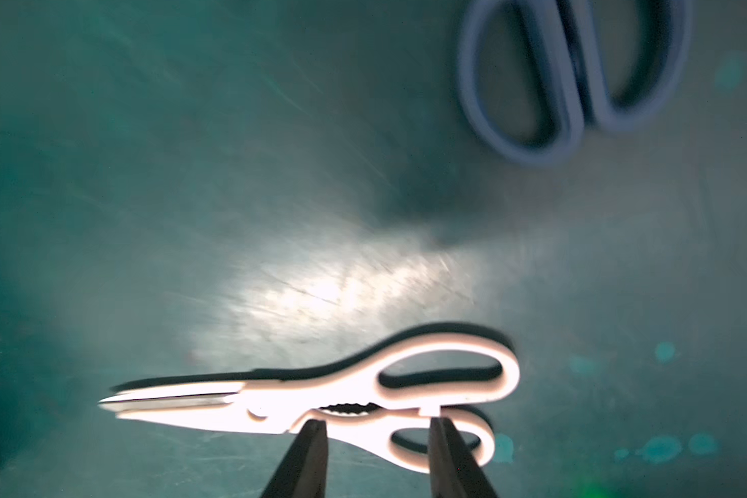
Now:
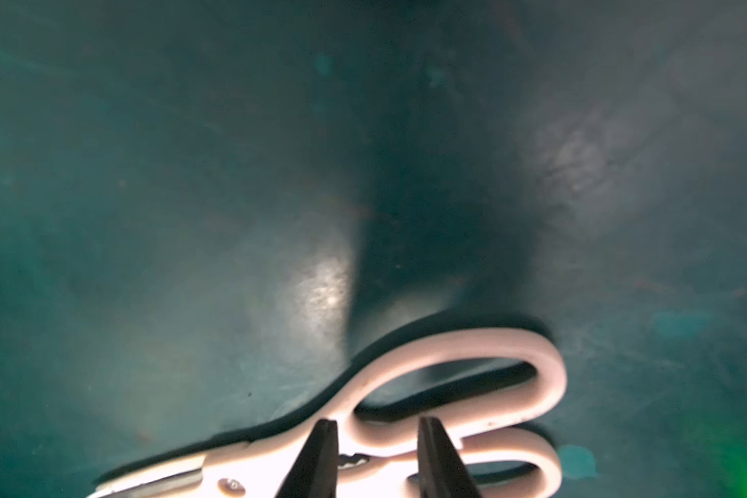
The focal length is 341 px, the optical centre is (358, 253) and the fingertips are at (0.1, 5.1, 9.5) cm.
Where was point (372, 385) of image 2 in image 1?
[395, 357]
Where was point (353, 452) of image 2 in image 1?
[368, 402]
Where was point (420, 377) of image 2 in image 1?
[428, 360]
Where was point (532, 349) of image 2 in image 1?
[502, 355]
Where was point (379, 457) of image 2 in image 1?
[383, 409]
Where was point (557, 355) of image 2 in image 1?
[515, 363]
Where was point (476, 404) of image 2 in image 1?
[454, 384]
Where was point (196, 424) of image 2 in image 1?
[238, 357]
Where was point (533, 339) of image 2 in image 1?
[504, 350]
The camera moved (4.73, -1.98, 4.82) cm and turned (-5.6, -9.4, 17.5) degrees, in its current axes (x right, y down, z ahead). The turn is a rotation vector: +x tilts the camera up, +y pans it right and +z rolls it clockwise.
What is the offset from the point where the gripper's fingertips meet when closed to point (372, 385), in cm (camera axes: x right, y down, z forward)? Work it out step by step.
In image 1: (395, 357)
Lens distortion: small
With the camera's turn undone = (395, 357) rotated by (5.6, 9.4, -17.5) degrees = (476, 301)
Parallax in x = 476 - 372 = 104 px
Pixels from centre = 476 - 358 = 118 px
Depth = (focal length * move right - pixels from centre * move ahead) / parallax = (341 * 4.73 - 118 * 4.82) / 104 = (1612.93 - 568.76) / 104 = 1044.17 / 104 = 10.0 cm
Right of the camera: about 0.4 cm
Down from the camera: about 3.6 cm
From the fingertips = (right, down, depth) - fingertips = (0.4, 3.6, 10.0) - (0.1, 5.1, 9.5) = (0.3, -1.5, 0.5) cm
If I closed now, would that point be between the fingertips? maybe
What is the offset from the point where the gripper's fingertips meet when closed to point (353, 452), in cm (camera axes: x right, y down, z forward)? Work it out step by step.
In image 1: (368, 402)
Lens distortion: small
With the camera's turn undone = (368, 402) rotated by (5.6, 9.4, -17.5) degrees = (462, 350)
Parallax in x = 462 - 353 = 109 px
Pixels from centre = 462 - 358 = 104 px
Depth = (focal length * move right - pixels from centre * move ahead) / parallax = (341 * 4.73 - 104 * 4.82) / 109 = (1612.93 - 501.28) / 109 = 1111.65 / 109 = 10.2 cm
Right of the camera: about -0.2 cm
Down from the camera: about 5.6 cm
From the fingertips = (right, down, depth) - fingertips = (-0.2, 5.6, 10.2) - (0.1, 5.1, 9.5) = (-0.3, 0.5, 0.7) cm
If I closed now, would that point be between the fingertips? yes
